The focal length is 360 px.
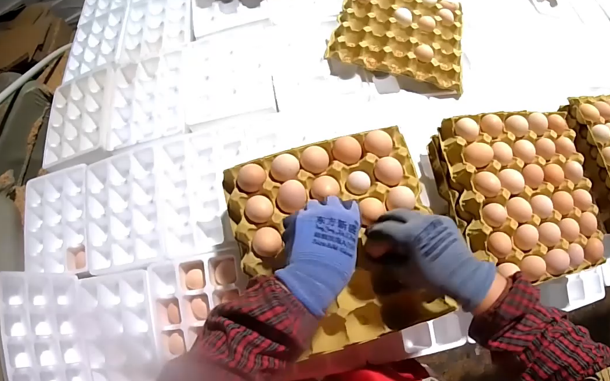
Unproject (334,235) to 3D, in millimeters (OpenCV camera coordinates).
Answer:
(31, 48, 379)

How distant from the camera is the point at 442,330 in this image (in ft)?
1.984

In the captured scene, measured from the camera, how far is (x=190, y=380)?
29.6 centimetres

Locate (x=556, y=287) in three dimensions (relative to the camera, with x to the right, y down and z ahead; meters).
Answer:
(0.529, 0.188, 0.595)

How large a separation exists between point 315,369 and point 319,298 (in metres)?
0.271

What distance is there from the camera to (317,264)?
0.364 metres

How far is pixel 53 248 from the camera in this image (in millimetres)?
637

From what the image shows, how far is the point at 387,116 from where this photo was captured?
0.692 metres

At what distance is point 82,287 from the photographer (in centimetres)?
59.7

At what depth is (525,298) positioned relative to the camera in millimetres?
314

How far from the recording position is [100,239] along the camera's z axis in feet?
2.083

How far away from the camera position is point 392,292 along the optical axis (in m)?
0.458

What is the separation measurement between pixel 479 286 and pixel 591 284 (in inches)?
18.37

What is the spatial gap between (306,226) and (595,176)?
0.613 metres

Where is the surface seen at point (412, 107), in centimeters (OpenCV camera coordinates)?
(21.3, -17.4, 68.8)
